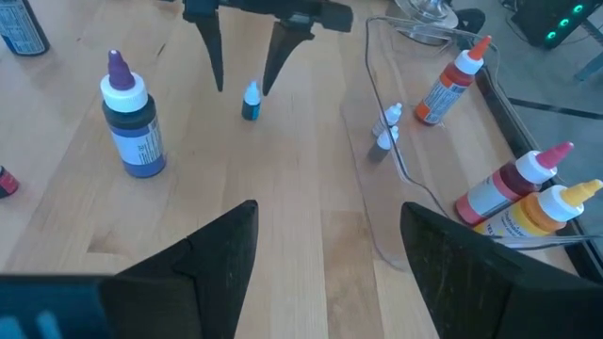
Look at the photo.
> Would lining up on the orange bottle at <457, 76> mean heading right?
yes
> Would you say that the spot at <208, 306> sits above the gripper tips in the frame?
no
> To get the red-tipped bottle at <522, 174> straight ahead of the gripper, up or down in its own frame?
down
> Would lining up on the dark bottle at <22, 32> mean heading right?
no
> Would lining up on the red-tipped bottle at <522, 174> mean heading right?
yes
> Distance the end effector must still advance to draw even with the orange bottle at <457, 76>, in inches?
9.9 in
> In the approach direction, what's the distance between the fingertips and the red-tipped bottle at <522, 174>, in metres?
0.150 m
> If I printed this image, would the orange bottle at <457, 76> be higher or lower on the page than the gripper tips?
higher
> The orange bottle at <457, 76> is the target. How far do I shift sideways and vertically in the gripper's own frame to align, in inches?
right by 6.3 in; up by 1.3 in
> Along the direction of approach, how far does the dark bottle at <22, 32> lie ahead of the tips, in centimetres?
22.4 cm
